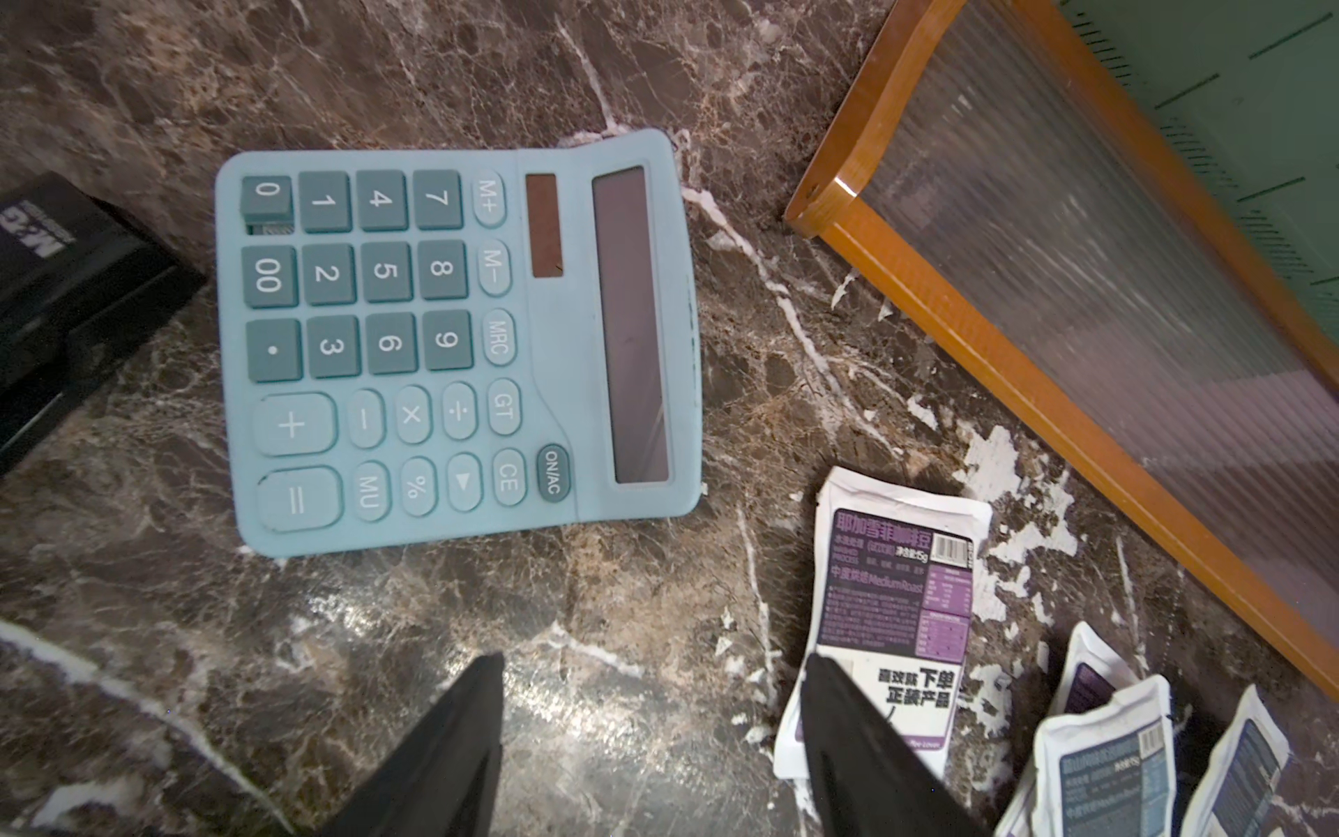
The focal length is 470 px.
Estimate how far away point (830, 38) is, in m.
0.221
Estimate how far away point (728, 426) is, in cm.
20.1
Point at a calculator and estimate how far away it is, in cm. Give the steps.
Position in the image: (449, 340)
Edge pixels: (222, 357), (698, 330)
Span in pixels = sqrt((698 - 222)^2 + (357 - 330)^2) = 477 px
Real span ≈ 14.3 cm
Distance from the camera = focal length * real span / span in pixels = 470 * 14.3 / 477 = 14.1 cm
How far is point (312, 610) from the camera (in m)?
0.156
